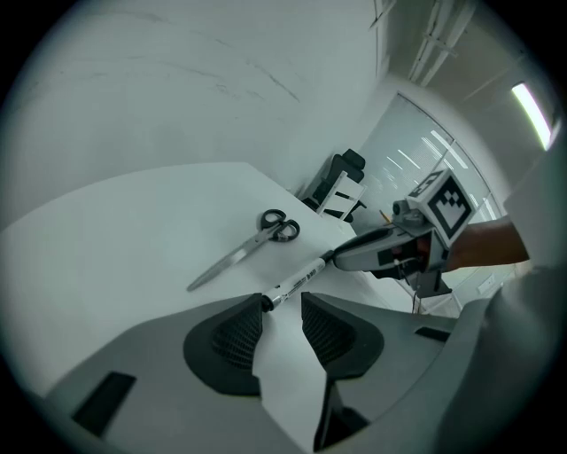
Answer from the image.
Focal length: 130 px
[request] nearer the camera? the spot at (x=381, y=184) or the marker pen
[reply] The marker pen.
